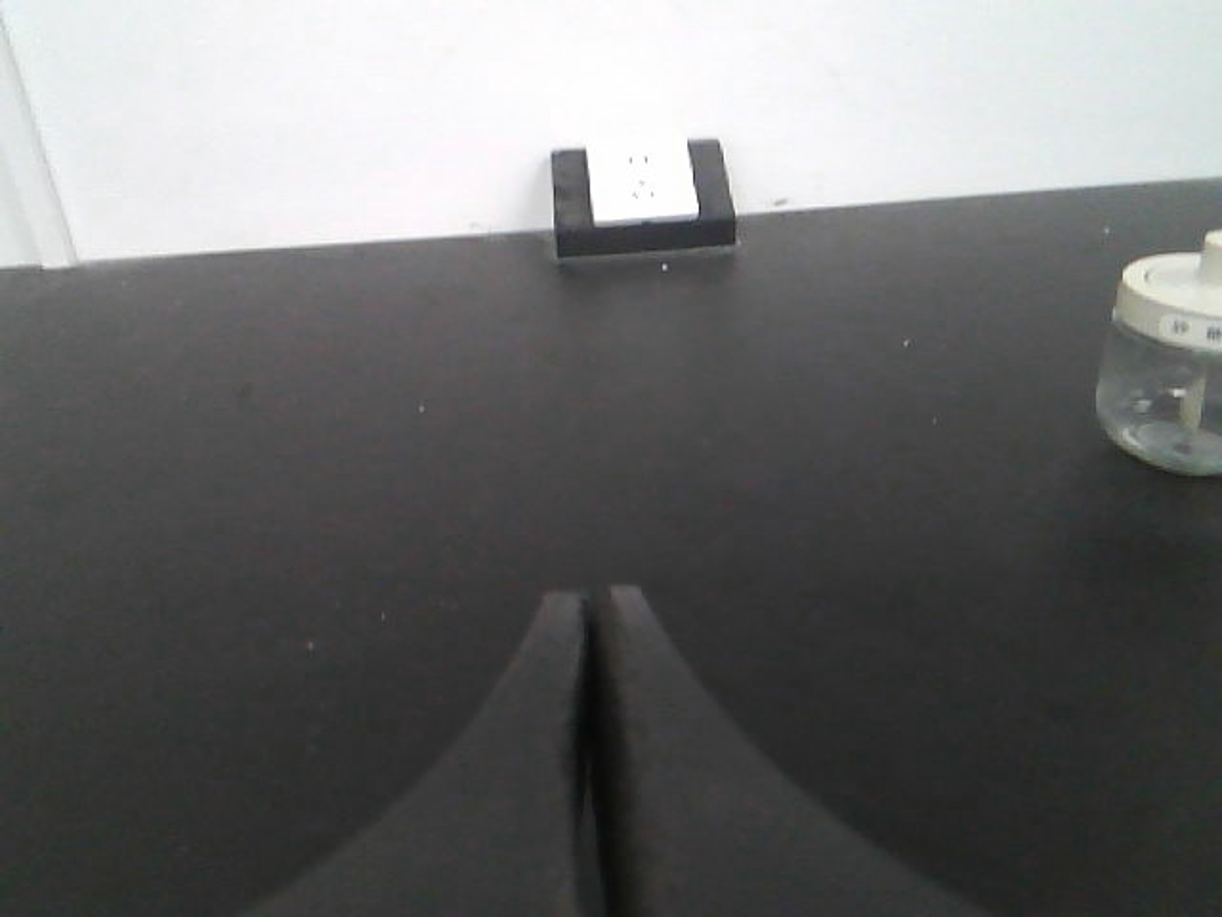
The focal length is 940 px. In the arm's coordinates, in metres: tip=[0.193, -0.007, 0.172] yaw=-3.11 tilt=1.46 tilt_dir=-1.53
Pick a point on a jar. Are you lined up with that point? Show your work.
Jar: at (1159, 373)
Going straight down, the gripper lands: below the image
Gap right in the image ≈ 0.240 m
Gap up in the image ≈ 0.269 m
Image right, in the arm's axes = (cos(yaw), sin(yaw)) = (cos(-3.11), sin(-3.11)) = (-1.000, -0.032)
Image up, in the arm's axes = (-sin(yaw), cos(yaw)) = (0.032, -1.000)
Move = gap right * image right + gap up * image up = 0.240 * (-1.000, -0.032) + 0.269 * (0.032, -1.000) = (-0.231, -0.277) m
Target = tip + move = (0.193, -0.007) + (-0.231, -0.277) = (-0.038, -0.284) m
Length of the move = sqrt((-0.231)^2 + (-0.277)^2) = 0.361 m
Lined up (within 0.02 m)? 0.361 >= 0.02, so no
